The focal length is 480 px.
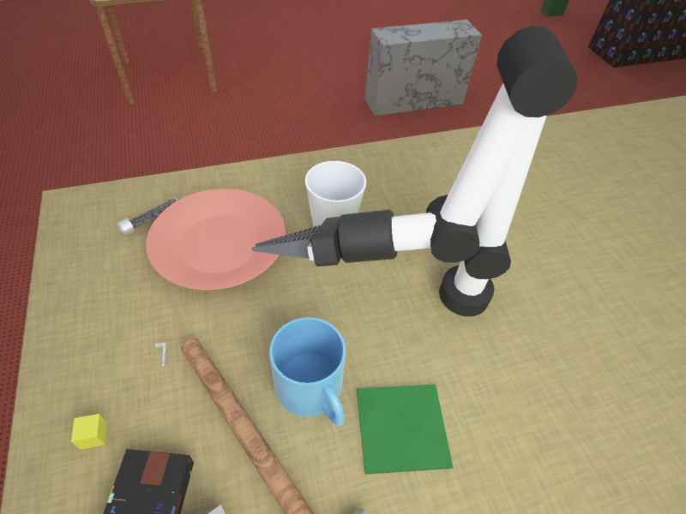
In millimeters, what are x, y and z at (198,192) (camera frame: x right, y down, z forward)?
(-242, -108, 803)

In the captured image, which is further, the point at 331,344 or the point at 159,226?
the point at 159,226

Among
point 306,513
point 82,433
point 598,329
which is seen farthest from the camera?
point 598,329

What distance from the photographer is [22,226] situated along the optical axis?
1700mm

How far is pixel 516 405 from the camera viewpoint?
615 mm

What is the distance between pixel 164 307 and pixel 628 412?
0.64m

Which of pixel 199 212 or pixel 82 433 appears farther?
pixel 199 212

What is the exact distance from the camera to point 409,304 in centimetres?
70.7

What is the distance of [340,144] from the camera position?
208.7 centimetres

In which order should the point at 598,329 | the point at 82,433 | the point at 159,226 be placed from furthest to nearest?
1. the point at 159,226
2. the point at 598,329
3. the point at 82,433

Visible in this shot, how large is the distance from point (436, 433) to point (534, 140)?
1.167ft

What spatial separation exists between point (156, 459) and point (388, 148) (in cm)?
66.8

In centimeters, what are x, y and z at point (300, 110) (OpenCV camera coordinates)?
(-19.8, -68.0, 223.2)

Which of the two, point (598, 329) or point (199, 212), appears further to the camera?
point (199, 212)

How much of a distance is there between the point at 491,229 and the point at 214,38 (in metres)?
2.52

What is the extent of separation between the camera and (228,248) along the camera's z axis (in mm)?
754

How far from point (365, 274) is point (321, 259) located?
0.580 ft

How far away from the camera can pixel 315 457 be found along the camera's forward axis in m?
0.56

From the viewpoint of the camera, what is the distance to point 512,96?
427mm

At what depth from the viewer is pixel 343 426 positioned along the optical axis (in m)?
0.59

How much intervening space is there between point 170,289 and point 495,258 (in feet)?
1.50

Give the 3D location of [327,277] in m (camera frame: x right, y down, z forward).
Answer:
(-0.024, 0.031, 0.732)

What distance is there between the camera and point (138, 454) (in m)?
0.53
